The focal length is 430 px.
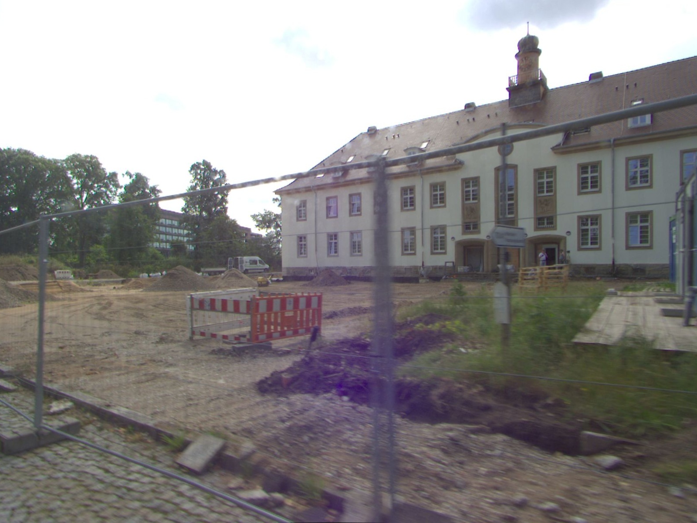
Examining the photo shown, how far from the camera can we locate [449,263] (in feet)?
125

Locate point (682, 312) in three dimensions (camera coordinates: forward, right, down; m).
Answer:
(7.83, 5.93, 0.88)

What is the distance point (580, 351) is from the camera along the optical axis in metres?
5.18

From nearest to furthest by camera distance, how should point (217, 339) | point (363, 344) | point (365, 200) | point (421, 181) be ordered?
point (363, 344), point (217, 339), point (421, 181), point (365, 200)

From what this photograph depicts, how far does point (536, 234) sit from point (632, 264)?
6.58m

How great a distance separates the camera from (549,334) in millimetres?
5606

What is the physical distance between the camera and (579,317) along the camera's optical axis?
617 centimetres

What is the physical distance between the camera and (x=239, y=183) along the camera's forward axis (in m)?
2.45

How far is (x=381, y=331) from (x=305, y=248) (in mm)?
39421

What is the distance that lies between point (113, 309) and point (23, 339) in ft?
28.2

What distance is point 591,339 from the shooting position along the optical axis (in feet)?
17.9

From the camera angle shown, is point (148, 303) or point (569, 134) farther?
point (148, 303)

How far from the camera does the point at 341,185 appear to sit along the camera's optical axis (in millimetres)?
44559

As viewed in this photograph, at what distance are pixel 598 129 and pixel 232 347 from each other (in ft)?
27.0

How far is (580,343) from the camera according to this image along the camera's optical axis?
520cm

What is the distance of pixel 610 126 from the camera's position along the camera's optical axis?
1.53 m

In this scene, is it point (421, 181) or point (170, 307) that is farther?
point (421, 181)

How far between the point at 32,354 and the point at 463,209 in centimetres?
3370

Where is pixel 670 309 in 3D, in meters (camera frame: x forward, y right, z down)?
(8.57, 6.25, 0.90)

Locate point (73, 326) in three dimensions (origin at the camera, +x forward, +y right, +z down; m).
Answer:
(13.16, -8.70, 1.97)

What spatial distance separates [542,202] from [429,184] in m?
9.64

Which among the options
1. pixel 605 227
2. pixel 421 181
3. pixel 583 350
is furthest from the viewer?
pixel 421 181

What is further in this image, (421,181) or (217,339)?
(421,181)
